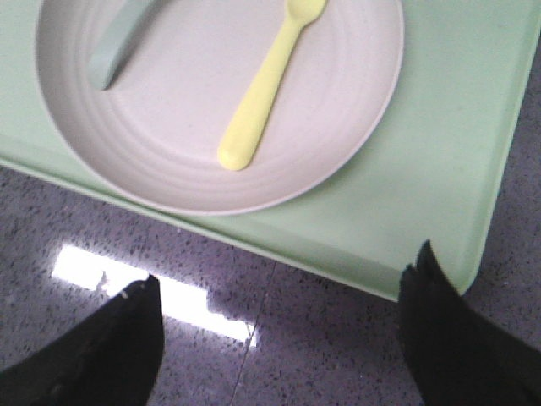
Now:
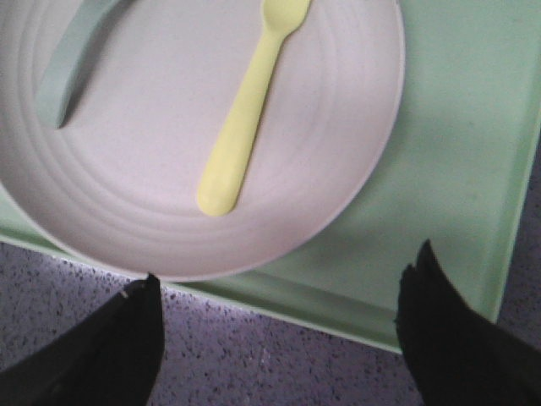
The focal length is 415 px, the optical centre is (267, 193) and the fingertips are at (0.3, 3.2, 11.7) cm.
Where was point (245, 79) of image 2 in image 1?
[267, 57]
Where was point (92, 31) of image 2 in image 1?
[140, 15]
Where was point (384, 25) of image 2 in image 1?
[387, 18]
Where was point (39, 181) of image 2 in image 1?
[85, 130]
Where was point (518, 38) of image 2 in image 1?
[503, 40]
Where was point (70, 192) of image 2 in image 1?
[110, 141]
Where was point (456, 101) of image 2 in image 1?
[447, 89]
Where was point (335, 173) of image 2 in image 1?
[339, 138]
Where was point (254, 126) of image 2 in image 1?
[272, 98]
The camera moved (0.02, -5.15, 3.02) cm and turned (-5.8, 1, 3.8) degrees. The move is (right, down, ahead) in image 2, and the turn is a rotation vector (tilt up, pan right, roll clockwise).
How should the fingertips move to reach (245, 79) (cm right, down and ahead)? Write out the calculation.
In image 1: (267, 57)
Lens distortion: small
Corrected for the turn = (267, 57) rotated by (5.8, -1, -3.8) degrees = (249, 9)
Shift in y = 9 - 79 = -70 px
Pixels from centre = 9 - 193 = -184 px
Depth = (focal length · move down - pixels from centre · move ahead) / shift = (415 · (-5.15) - (-184) · 3.02) / (-70) = (-2137.25 - (-555.68)) / (-70) = -1581.57 / (-70) = 22.6 cm
Right of the camera = (x - centre x) · depth / focal length = (245 - 267) · 22.6 / 415 = -1.2 cm
Down from the camera = (y - centre y) · depth / focal length = (79 - 193) · 22.6 / 415 = -6.2 cm
From the fingertips = (right, down, depth) - fingertips = (-1.2, -6.2, 22.6) - (0.3, 3.2, 11.7) = (-1.5, -9.4, 10.9) cm
Between the fingers? no
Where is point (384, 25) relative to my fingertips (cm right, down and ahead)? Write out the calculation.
In image 1: (387, 18)
Lens distortion: small
Corrected for the turn = (387, 18) rotated by (5.8, -1, -3.8) degrees = (371, -41)
Shift in y = -41 - 25 = -66 px
Pixels from centre = -41 - 193 = -234 px
Depth = (focal length · move down - pixels from centre · move ahead) / shift = (415 · (-5.15) - (-234) · 3.02) / (-66) = (-2137.25 - (-706.68)) / (-66) = -1430.57 / (-66) = 21.7 cm
Right of the camera = (x - centre x) · depth / focal length = (384 - 267) · 21.7 / 415 = 6.1 cm
Down from the camera = (y - centre y) · depth / focal length = (25 - 193) · 21.7 / 415 = -8.8 cm
From the fingertips = (right, down, depth) - fingertips = (6.1, -8.8, 21.7) - (0.3, 3.2, 11.7) = (5.8, -12.0, 10.0) cm
Between the fingers? no
